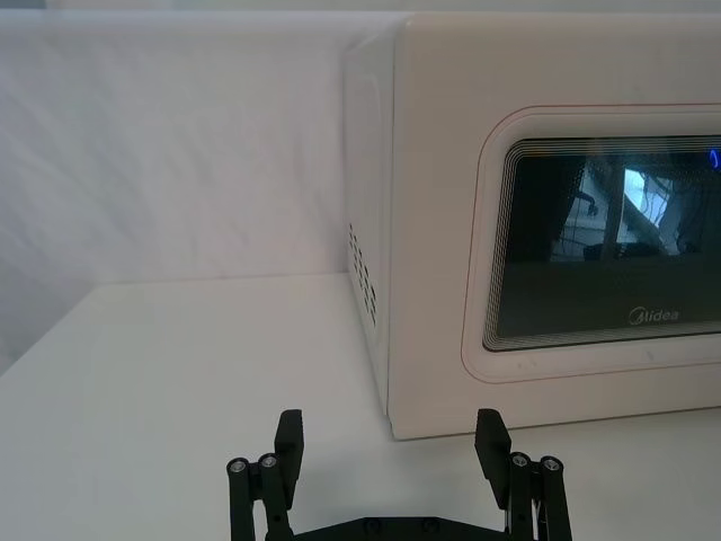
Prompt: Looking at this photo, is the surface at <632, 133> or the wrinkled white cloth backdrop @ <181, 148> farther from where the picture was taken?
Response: wrinkled white cloth backdrop @ <181, 148>

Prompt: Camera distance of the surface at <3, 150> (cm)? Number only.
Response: 46.9

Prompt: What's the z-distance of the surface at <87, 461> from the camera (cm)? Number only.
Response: 29.0

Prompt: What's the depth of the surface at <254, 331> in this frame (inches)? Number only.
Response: 17.2

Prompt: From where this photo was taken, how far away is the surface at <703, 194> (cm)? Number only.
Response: 24.4

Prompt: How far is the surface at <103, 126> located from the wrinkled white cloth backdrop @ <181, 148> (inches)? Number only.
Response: 3.2

